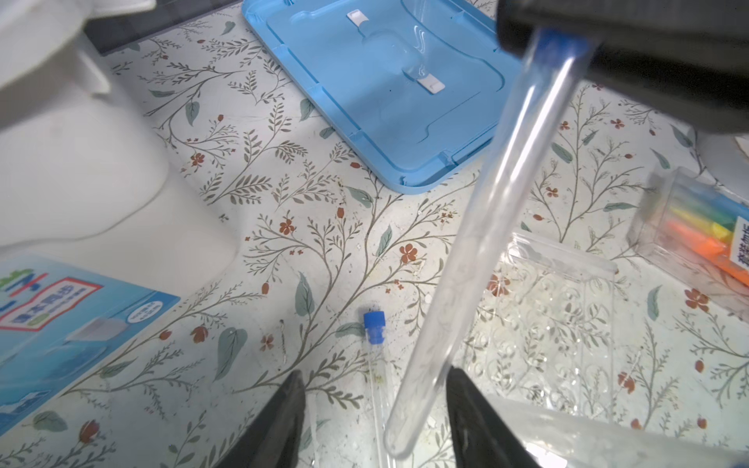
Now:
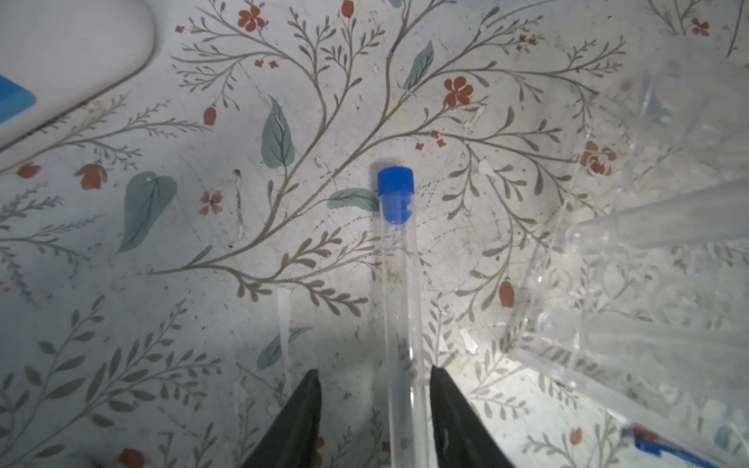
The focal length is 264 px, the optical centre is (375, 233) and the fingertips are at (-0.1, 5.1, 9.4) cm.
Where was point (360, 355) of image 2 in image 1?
[361, 435]
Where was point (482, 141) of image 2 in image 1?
[425, 282]
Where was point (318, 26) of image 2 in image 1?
[324, 225]
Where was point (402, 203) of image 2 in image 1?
[378, 333]
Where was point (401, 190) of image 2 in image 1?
[377, 326]
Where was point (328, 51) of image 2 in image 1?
[331, 240]
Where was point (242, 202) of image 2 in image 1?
[285, 340]
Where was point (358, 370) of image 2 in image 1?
[360, 446]
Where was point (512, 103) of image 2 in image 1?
[442, 256]
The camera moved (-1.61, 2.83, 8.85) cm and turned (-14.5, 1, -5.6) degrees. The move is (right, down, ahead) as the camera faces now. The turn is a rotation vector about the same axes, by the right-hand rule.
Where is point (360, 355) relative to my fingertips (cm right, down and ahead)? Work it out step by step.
Same point in image 1: (361, 435)
Lens distortion: small
With the camera's turn undone = (361, 435) rotated by (14.5, -1, 5.6) degrees = (345, 343)
Parallax in x = 345 - 360 = -15 px
Pixels from centre = 345 - 375 = -30 px
Depth = (focal length × move right - pixels from centre × move ahead) / parallax = (264 × (-1.61) - (-30) × 8.85) / (-15) = (-425.04 - (-265.5)) / (-15) = -159.54 / (-15) = 10.6 cm
Right of the camera ≈ -0.6 cm
Down from the camera ≈ 4.6 cm
Offset = (right, down, depth) - fingertips = (-0.6, 4.6, 10.6) - (-0.1, 5.1, 9.4) = (-0.5, -0.5, 1.2) cm
Between the fingers? maybe
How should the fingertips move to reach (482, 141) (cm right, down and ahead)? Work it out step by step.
Same point in image 1: (425, 282)
Lens distortion: small, but non-square pixels can throw off triangulation
Estimated depth ≈ 12.8 cm
Right of the camera ≈ 5.2 cm
Down from the camera ≈ -4.2 cm
Offset = (right, down, depth) - fingertips = (5.2, -4.2, 12.8) - (-0.1, 5.1, 9.4) = (5.3, -9.3, 3.4) cm
Between the fingers? no
